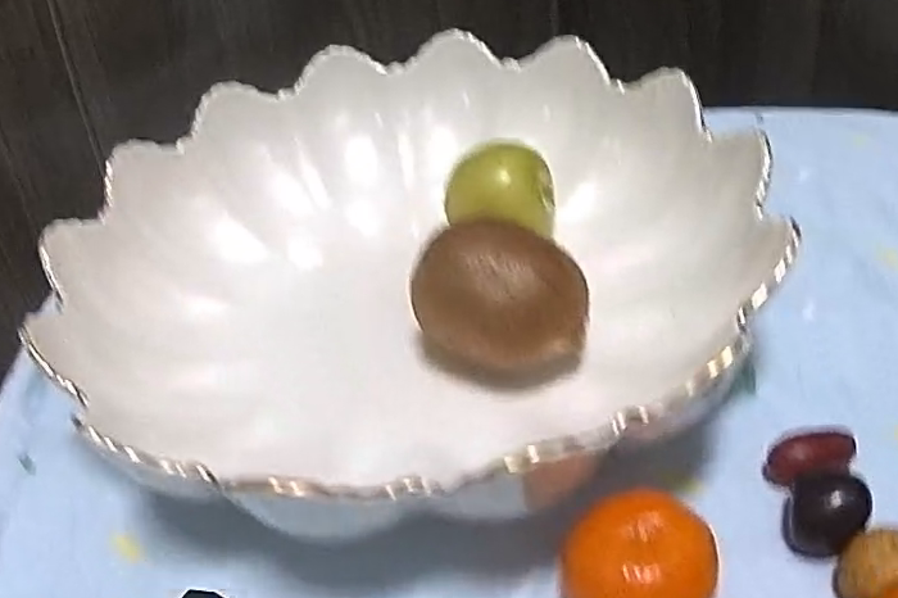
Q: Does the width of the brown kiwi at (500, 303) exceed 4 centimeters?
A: Yes.
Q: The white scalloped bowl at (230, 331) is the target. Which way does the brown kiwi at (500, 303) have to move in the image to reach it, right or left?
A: Left.
